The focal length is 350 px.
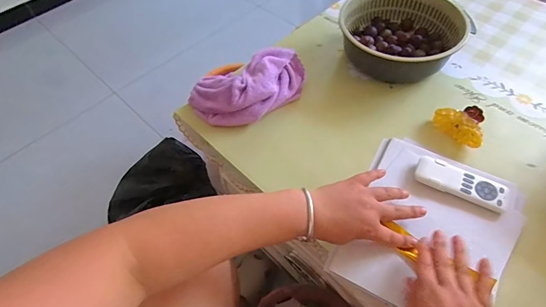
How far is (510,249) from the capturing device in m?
0.454

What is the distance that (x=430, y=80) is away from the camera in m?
0.644

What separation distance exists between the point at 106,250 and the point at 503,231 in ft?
1.596

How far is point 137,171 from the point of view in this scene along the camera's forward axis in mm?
939

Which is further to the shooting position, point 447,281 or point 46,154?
point 46,154

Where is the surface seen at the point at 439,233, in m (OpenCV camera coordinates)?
(0.210, 0.101, 0.439)

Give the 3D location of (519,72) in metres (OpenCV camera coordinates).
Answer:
(0.465, -0.152, 0.652)

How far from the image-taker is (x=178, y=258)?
0.354 m

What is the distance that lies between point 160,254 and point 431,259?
0.309 m

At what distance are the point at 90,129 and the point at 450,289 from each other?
4.284 feet

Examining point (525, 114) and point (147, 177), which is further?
point (147, 177)

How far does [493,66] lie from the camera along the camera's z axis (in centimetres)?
66.5

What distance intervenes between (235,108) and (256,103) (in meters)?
0.036

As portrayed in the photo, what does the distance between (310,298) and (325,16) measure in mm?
609

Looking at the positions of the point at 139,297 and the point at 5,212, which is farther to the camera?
the point at 5,212

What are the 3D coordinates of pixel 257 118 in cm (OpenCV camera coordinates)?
(-2.7, -6.1, 59.4)

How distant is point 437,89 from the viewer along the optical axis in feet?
2.066

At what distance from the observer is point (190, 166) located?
0.866 m

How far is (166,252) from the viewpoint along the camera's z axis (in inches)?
13.55

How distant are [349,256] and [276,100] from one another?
287 millimetres

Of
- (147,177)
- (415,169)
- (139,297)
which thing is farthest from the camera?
(147,177)

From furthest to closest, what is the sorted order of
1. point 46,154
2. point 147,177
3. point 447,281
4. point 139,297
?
point 46,154
point 147,177
point 447,281
point 139,297

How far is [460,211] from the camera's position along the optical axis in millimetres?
489
